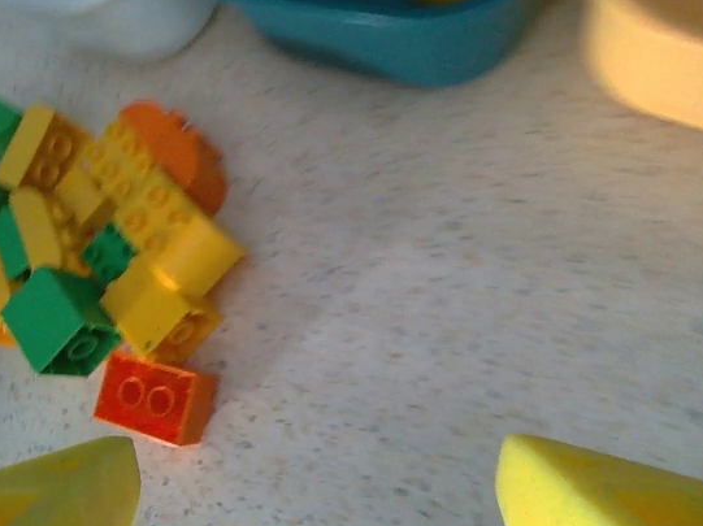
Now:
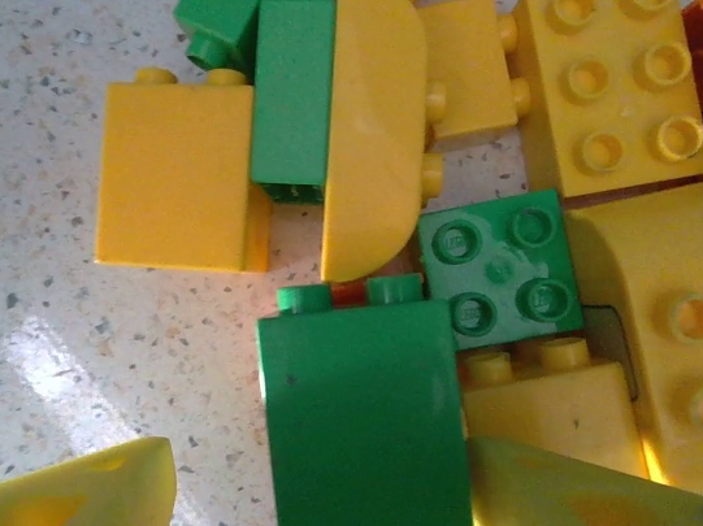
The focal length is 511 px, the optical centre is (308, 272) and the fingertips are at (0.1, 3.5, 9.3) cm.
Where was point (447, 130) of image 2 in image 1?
[82, 219]
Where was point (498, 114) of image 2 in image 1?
[93, 204]
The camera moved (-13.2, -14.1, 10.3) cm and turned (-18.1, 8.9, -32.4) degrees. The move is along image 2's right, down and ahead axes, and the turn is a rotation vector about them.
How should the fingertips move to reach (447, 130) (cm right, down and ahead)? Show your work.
Match in image 1: (82, 219)
Lens distortion: small
Corrected for the turn = (82, 219) rotated by (18.1, -8.9, 32.4) degrees = (75, -130)
Shift in x = 75 - 447 = -372 px
Pixels from centre = 75 - 308 = -233 px
Depth = (focal length × move right - pixels from centre × move ahead) / shift = (511 × (-13.2) - (-233) × 10.3) / (-372) = (-6745.2 - (-2399.9)) / (-372) = -4345.3 / (-372) = 11.7 cm
Right of the camera = (x - centre x) × depth / focal length = (447 - 308) × 11.7 / 511 = 3.2 cm
Down from the camera = (y - centre y) × depth / focal length = (130 - 272) × 11.7 / 511 = -3.3 cm
From the fingertips = (right, down, depth) - fingertips = (3.2, -3.3, 11.7) - (0.1, 3.5, 9.3) = (3.1, -6.8, 2.4) cm
Between the fingers? no
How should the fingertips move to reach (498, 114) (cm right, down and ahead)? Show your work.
Match in image 1: (93, 204)
Lens distortion: small
Corrected for the turn = (93, 204) rotated by (18.1, -8.9, 32.4) degrees = (96, -139)
Shift in x = 96 - 498 = -402 px
Pixels from centre = 96 - 308 = -212 px
Depth = (focal length × move right - pixels from centre × move ahead) / shift = (511 × (-13.2) - (-212) × 10.3) / (-402) = (-6745.2 - (-2183.6)) / (-402) = -4561.6 / (-402) = 11.3 cm
Right of the camera = (x - centre x) × depth / focal length = (498 - 308) × 11.3 / 511 = 4.2 cm
Down from the camera = (y - centre y) × depth / focal length = (114 - 272) × 11.3 / 511 = -3.5 cm
From the fingertips = (right, down, depth) - fingertips = (4.2, -3.5, 11.3) - (0.1, 3.5, 9.3) = (4.1, -7.0, 2.0) cm
Between the fingers? no
